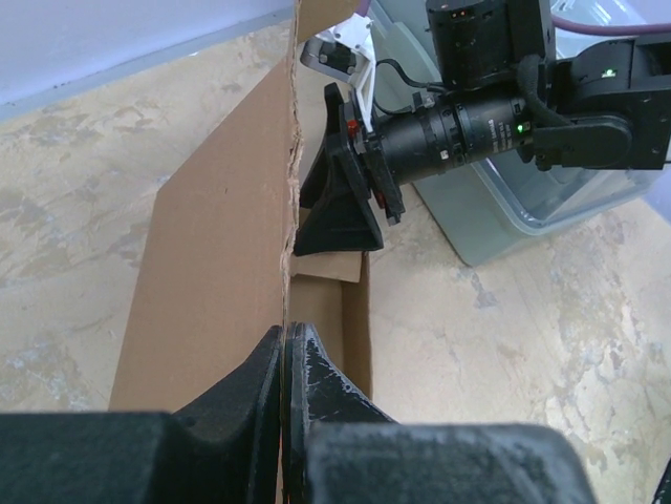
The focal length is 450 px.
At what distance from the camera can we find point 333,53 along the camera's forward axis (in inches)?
11.30

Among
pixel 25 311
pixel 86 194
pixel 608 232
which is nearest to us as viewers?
pixel 25 311

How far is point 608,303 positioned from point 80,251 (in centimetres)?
59.1

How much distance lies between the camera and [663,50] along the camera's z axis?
10.99 inches

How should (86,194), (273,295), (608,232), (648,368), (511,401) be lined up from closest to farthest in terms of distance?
1. (273,295)
2. (86,194)
3. (511,401)
4. (648,368)
5. (608,232)

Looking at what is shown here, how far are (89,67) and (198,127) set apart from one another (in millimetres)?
143

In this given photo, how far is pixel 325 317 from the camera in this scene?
1.431 feet

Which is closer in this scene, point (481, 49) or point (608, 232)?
point (481, 49)

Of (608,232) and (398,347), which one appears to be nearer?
(398,347)

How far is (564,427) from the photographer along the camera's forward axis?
46.0cm

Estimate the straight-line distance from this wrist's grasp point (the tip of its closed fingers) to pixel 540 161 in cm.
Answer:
23.7

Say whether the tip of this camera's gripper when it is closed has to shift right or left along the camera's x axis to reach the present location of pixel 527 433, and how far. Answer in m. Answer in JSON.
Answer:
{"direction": "right", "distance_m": 0.029}

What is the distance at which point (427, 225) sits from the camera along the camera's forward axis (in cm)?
53.1

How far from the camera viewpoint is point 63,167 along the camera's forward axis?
0.427 metres

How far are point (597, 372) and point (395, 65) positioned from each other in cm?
39.8

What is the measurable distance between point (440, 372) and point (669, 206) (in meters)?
0.526

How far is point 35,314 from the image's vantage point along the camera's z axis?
0.358 m

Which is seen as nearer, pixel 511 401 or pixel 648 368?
pixel 511 401

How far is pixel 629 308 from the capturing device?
0.567m

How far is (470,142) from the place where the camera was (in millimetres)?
311

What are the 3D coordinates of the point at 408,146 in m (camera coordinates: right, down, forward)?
(0.051, -0.074, 0.319)

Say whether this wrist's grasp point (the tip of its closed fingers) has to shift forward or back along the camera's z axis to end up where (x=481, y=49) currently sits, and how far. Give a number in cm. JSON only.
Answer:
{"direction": "forward", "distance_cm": 13.3}

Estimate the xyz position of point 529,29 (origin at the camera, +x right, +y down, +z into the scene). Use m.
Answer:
(0.115, -0.131, 0.271)

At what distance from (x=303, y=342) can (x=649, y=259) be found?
2.172 ft

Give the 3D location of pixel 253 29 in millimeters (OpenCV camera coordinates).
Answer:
(-112, -300, 604)

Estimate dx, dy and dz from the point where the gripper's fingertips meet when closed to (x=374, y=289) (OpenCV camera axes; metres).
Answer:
(0.054, 0.013, 0.321)

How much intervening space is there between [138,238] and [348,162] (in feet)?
0.746
